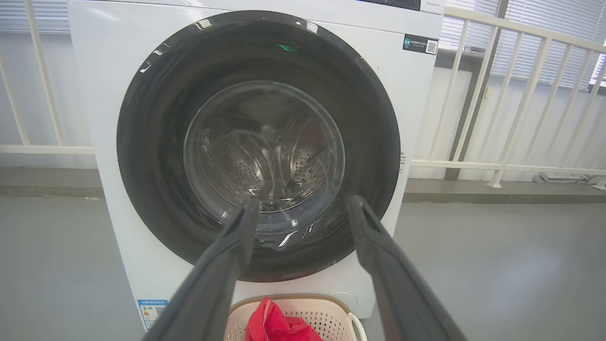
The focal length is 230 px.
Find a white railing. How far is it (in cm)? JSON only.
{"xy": [472, 17], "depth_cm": 117.5}
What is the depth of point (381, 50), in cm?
39.7
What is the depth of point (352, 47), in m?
0.388
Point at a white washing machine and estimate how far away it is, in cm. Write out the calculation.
Location: (255, 96)
Endpoints: (97, 163), (409, 163)
Size in pixels = 409 − 97 = 312 px
Real size ≈ 58.8 cm
Distance from the camera = focal length × real size ÷ size in pixels = 230 × 58.8 ÷ 312 = 43.3 cm
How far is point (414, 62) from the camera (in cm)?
41.0
